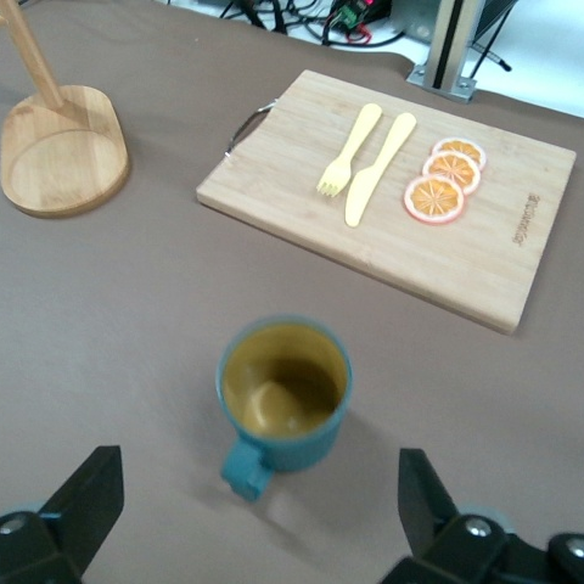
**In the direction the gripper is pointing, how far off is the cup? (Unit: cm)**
~20.6 cm.

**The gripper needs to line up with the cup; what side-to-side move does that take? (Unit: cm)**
Right by 0.5 cm.

